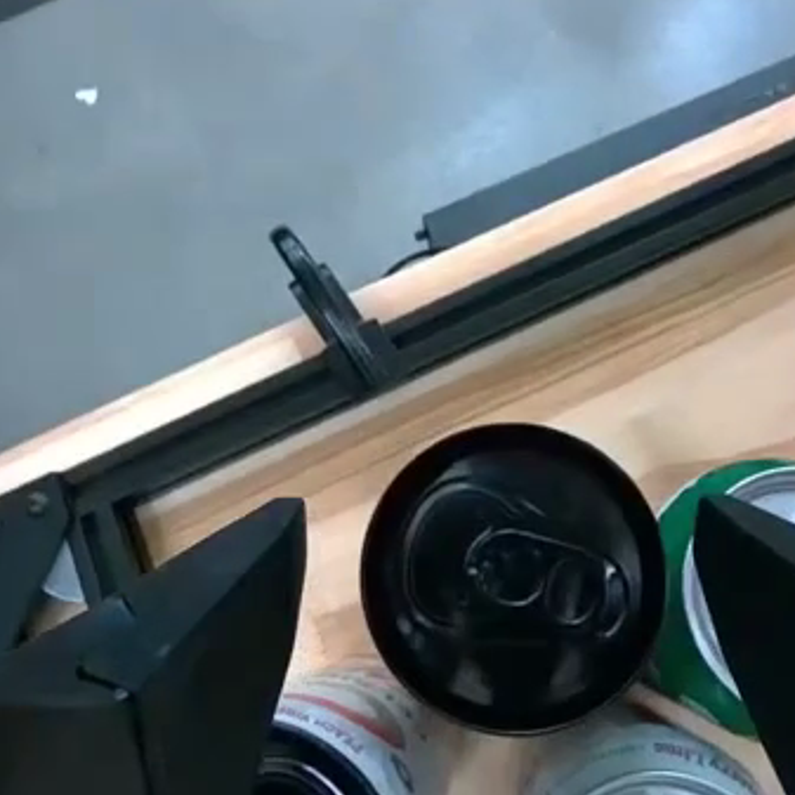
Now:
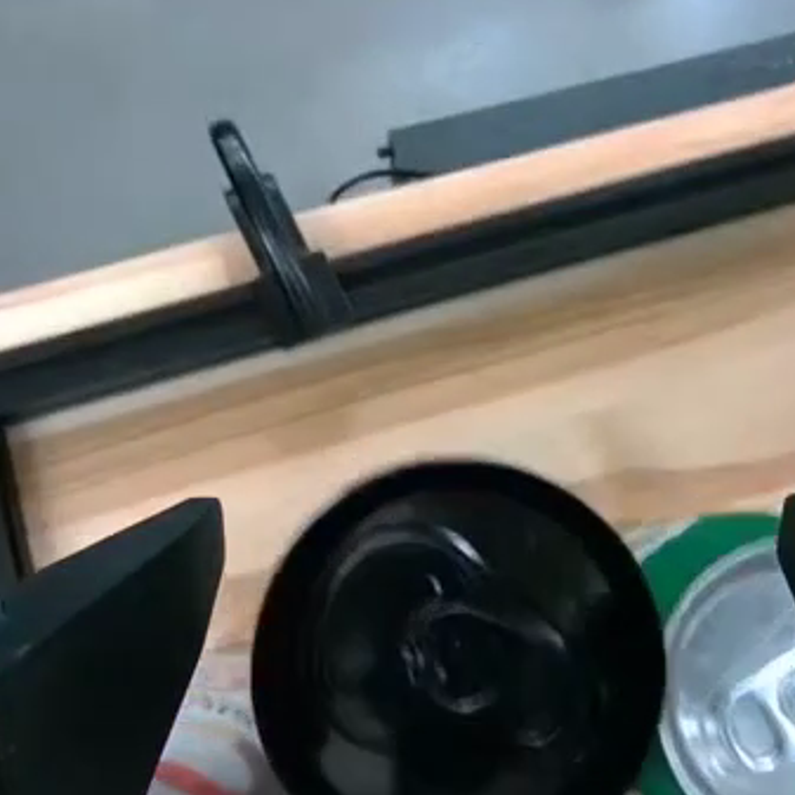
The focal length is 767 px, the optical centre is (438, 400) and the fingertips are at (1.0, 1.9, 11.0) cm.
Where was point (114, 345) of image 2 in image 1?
[215, 424]
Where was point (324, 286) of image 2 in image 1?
[381, 347]
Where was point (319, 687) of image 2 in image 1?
[411, 605]
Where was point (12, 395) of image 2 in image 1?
[139, 477]
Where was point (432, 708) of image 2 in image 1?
[494, 606]
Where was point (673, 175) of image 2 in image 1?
[664, 205]
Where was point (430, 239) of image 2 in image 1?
[464, 294]
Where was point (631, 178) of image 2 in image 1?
[626, 214]
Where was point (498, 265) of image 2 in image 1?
[526, 306]
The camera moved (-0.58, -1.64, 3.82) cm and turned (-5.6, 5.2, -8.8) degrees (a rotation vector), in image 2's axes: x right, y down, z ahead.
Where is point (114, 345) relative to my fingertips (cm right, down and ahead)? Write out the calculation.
Match in image 1: (215, 424)
Lens distortion: small
Without the rotation = (215, 424) rotated by (5.6, -5.2, 8.8) degrees = (141, 308)
Disparity in y = 308 - 345 = -37 px
Pixels from centre = 308 - 400 = -92 px
Depth = (focal length · move down - pixels from centre · move ahead) / disparity = (767 · (-1.64) - (-92) · 3.82) / (-37) = (-1257.88 - (-351.44)) / (-37) = -906.44 / (-37) = 24.5 cm
Right of the camera = (x - centre x) · depth / focal length = (114 - 438) · 24.5 / 767 = -10.3 cm
Down from the camera = (y - centre y) · depth / focal length = (345 - 400) · 24.5 / 767 = -1.8 cm
From the fingertips = (right, down, depth) - fingertips = (-10.3, -1.8, 24.5) - (1.0, 1.9, 11.0) = (-11.3, -3.7, 13.5) cm
Between the fingers? no
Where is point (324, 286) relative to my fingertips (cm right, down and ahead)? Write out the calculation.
Match in image 1: (381, 347)
Lens distortion: small
Without the rotation = (381, 347) rotated by (5.6, -5.2, 8.8) degrees = (324, 256)
Disparity in y = 256 - 286 = -30 px
Pixels from centre = 256 - 400 = -144 px
Depth = (focal length · move down - pixels from centre · move ahead) / disparity = (767 · (-1.64) - (-144) · 3.82) / (-30) = (-1257.88 - (-550.08)) / (-30) = -707.8 / (-30) = 23.6 cm
Right of the camera = (x - centre x) · depth / focal length = (324 - 438) · 23.6 / 767 = -3.5 cm
Down from the camera = (y - centre y) · depth / focal length = (286 - 400) · 23.6 / 767 = -3.5 cm
From the fingertips = (right, down, depth) - fingertips = (-3.5, -3.5, 23.6) - (1.0, 1.9, 11.0) = (-4.5, -5.4, 12.6) cm
Between the fingers? no
